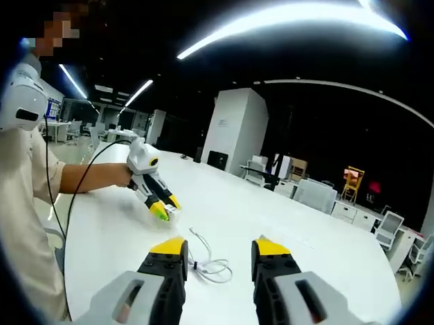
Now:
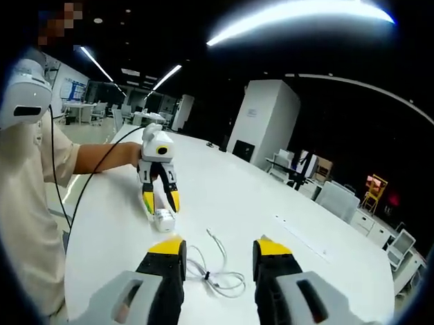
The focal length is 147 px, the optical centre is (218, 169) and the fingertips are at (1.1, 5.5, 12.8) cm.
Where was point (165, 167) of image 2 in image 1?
[154, 177]
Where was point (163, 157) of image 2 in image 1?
[152, 168]
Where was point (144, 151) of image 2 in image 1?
[136, 165]
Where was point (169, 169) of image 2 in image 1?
[158, 178]
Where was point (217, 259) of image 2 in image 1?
[202, 253]
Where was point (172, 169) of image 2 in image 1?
[159, 178]
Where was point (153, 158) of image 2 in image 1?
[143, 171]
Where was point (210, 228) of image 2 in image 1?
[192, 227]
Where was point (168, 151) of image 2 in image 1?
[158, 162]
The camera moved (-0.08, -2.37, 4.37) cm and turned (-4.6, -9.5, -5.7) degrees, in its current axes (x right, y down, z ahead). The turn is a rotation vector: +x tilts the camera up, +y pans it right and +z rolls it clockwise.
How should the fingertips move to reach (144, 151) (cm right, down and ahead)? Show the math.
Same point in image 1: (136, 165)
Lens distortion: too large to triangulate
Depth by eye ≈ 30.2 cm
Right of the camera ≈ -16.9 cm
Down from the camera ≈ -4.1 cm
Offset = (right, down, depth) − fingertips = (-16.9, -4.1, 30.2) − (1.1, 5.5, 12.8) = (-18.0, -9.6, 17.4) cm
If I closed now, would that point be between the fingertips? no
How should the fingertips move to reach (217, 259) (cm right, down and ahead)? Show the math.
Same point in image 1: (202, 253)
Lens distortion: too large to triangulate
Depth by eye ≈ 24.0 cm
Right of the camera ≈ -0.3 cm
Down from the camera ≈ 17.2 cm
Offset = (right, down, depth) − fingertips = (-0.3, 17.2, 24.0) − (1.1, 5.5, 12.8) = (-1.4, 11.7, 11.2) cm
If I closed now, would that point be between the fingertips? no
